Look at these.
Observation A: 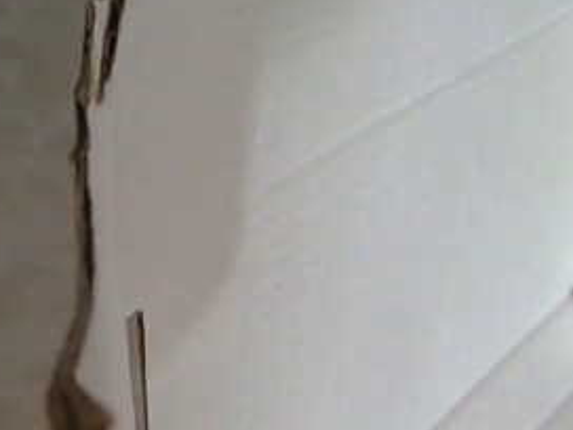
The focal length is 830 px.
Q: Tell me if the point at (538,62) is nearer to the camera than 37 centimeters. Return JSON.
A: {"result": true}
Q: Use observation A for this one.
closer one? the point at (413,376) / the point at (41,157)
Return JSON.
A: {"result": "point at (413,376)"}
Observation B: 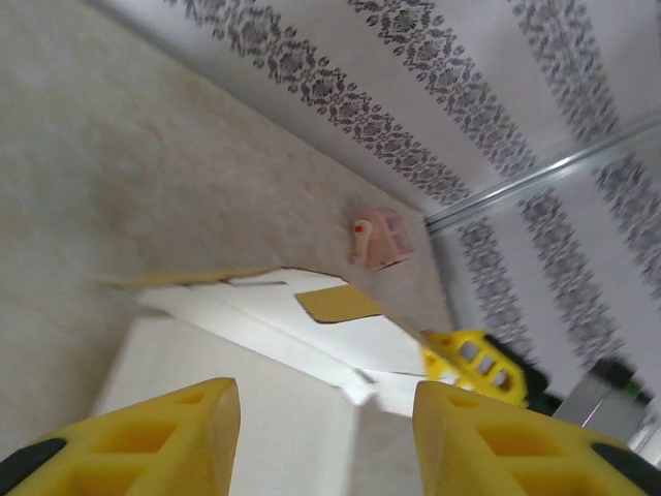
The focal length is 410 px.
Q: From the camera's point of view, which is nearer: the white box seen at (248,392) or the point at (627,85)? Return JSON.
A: {"result": "white box seen at (248,392)"}
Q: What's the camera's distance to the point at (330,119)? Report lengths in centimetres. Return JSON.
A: {"result_cm": 60.3}
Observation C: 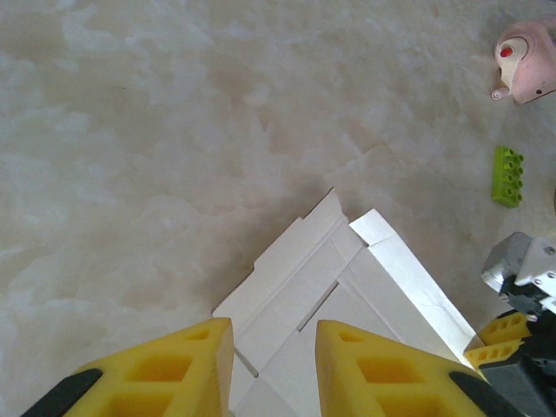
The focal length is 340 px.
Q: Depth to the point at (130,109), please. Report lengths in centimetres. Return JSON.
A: {"result_cm": 23.1}
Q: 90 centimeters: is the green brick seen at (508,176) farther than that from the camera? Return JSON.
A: {"result": false}
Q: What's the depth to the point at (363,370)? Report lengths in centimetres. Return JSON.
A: {"result_cm": 7.1}
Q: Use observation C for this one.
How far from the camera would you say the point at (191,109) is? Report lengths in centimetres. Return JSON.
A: {"result_cm": 24.9}
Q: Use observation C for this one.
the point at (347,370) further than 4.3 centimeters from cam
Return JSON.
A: {"result": true}
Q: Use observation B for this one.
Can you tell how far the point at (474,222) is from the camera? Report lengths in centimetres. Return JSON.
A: {"result_cm": 86.5}
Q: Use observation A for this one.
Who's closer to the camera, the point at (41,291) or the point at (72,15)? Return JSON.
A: {"result": "point at (41,291)"}
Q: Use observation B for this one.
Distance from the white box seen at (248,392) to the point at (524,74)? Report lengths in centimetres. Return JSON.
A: {"result_cm": 56.1}
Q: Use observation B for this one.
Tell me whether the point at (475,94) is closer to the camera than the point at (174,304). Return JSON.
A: {"result": false}
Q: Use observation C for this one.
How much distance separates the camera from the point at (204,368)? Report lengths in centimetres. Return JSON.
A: {"result_cm": 6.5}
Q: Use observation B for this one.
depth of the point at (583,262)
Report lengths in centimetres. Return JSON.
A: {"result_cm": 71.0}
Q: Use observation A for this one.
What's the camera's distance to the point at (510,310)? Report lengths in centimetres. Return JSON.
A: {"result_cm": 22.1}
